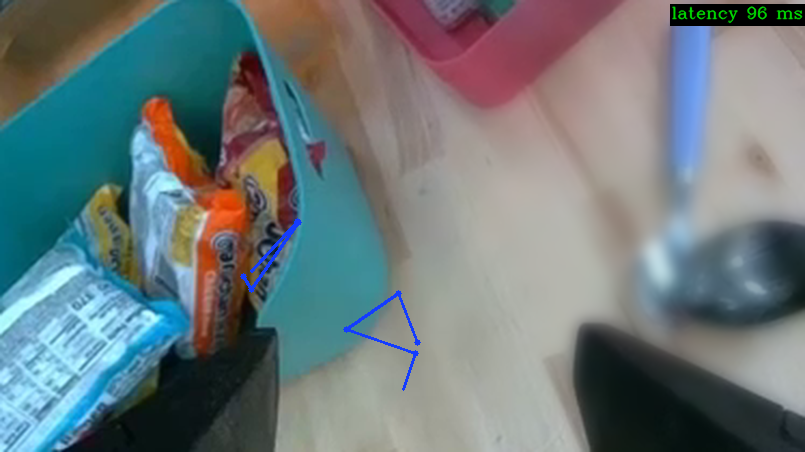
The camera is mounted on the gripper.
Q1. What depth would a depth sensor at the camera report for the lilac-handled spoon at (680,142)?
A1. Looks like 32.7 cm.

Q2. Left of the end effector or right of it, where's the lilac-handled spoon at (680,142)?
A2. For the lilac-handled spoon at (680,142), it's right.

